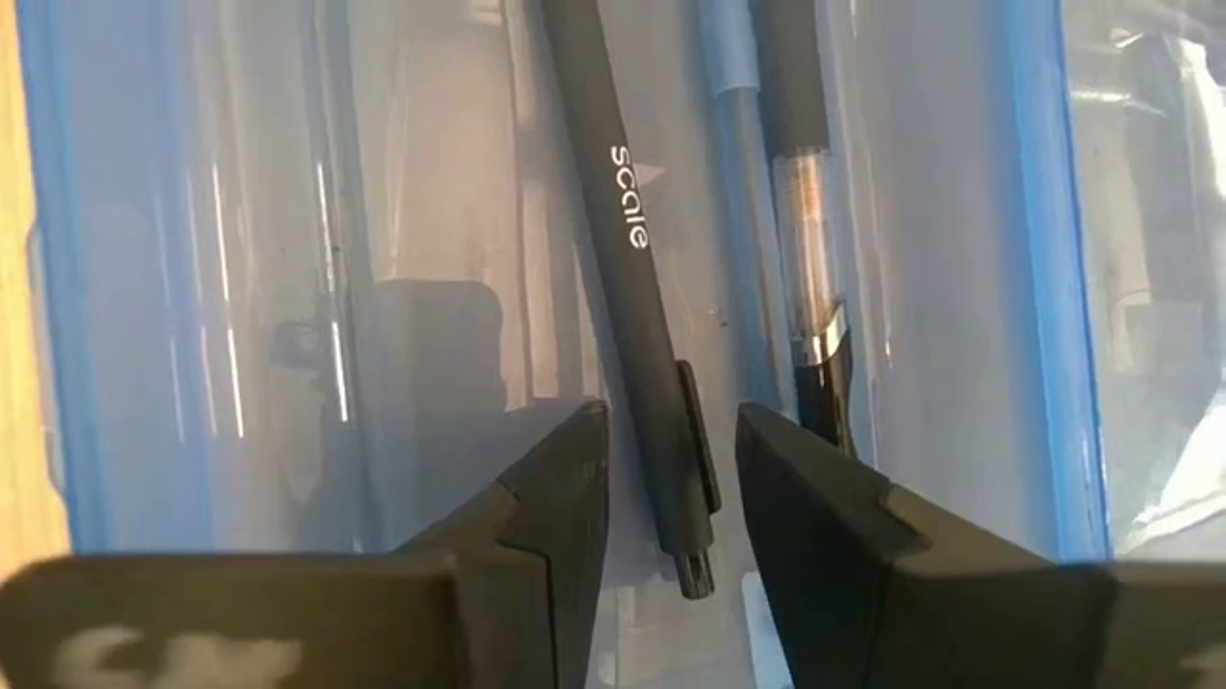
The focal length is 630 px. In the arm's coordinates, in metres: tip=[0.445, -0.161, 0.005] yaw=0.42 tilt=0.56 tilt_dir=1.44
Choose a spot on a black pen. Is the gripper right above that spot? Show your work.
Black pen: pixel (801, 98)
Where the gripper would land: (659, 449)
Gap right in the image ≈ 0.030 m
Gap up in the image ≈ 0.071 m
Image right, in the arm's axes = (cos(yaw), sin(yaw)) = (cos(0.42), sin(0.42)) = (0.913, 0.408)
Image up, in the arm's axes = (-sin(yaw), cos(yaw)) = (-0.408, 0.913)
Move = gap right × image right + gap up × image up = 0.030 × (0.913, 0.408) + 0.071 × (-0.408, 0.913) = (-0.002, 0.077) m
Target = tip + move = (0.445, -0.161) + (-0.002, 0.077) = (0.443, -0.084) m
Length of the move = √((-0.002)² + 0.077²) = 0.077 m
Lined up (within 0.02 m)? 0.077 ≥ 0.02, so no
